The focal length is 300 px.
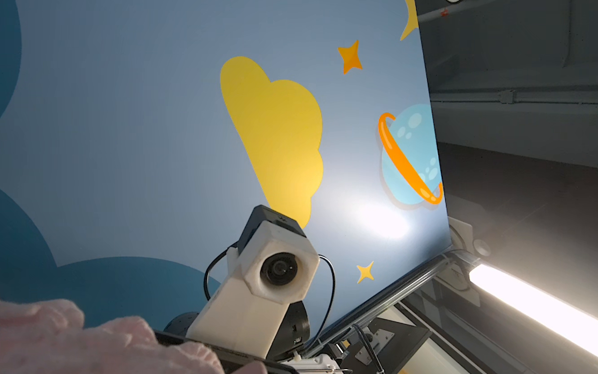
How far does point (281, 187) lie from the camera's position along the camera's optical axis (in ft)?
2.088

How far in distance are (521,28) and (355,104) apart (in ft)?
6.452

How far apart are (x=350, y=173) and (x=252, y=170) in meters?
0.226

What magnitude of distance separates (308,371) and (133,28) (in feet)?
1.783

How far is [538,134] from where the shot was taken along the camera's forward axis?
1.775m

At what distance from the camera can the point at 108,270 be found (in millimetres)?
529

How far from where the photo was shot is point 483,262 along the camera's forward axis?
0.778m

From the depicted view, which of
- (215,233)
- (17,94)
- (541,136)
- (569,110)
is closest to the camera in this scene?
(17,94)

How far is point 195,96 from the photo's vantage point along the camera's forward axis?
53.0cm

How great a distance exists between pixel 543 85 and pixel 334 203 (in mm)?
1890

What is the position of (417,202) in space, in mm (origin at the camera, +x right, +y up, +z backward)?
(289, -43, -787)

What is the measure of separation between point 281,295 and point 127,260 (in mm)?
507

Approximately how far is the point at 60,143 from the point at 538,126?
2.076 m

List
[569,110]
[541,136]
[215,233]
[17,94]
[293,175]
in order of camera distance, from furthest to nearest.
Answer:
[541,136] > [569,110] > [293,175] > [215,233] > [17,94]

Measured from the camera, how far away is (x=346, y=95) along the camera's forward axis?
2.135 ft

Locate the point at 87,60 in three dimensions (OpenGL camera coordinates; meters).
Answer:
(-0.322, 0.177, -0.452)

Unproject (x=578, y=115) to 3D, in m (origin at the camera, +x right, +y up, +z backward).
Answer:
(1.267, 0.290, -1.596)

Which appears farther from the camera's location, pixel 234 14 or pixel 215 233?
pixel 215 233

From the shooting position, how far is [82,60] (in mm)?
450

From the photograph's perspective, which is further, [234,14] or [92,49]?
[234,14]

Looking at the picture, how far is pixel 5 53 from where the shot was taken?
1.336ft

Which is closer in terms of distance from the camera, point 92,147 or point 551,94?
point 92,147

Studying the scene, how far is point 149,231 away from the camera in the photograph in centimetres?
54.6
